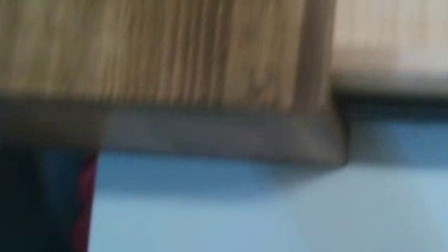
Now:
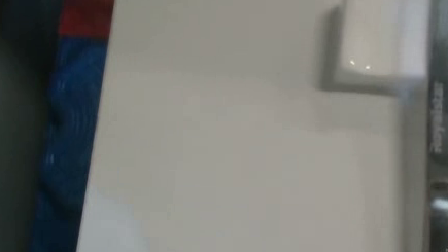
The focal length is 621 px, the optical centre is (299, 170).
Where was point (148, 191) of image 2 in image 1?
out of view
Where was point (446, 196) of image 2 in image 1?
out of view
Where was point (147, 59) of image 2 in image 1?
out of view
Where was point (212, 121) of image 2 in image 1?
out of view
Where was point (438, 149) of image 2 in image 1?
out of view
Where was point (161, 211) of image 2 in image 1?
out of view
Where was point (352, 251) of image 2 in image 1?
out of view
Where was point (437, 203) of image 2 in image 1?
out of view
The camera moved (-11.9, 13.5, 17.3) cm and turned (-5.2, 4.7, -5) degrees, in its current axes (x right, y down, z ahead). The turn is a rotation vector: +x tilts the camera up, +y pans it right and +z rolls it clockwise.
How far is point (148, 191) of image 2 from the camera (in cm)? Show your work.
In image 1: out of view, so can't triangulate
Estimated depth ≈ 22.3 cm
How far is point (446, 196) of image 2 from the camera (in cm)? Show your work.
In image 1: out of view, so can't triangulate
Estimated depth ≈ 21.5 cm
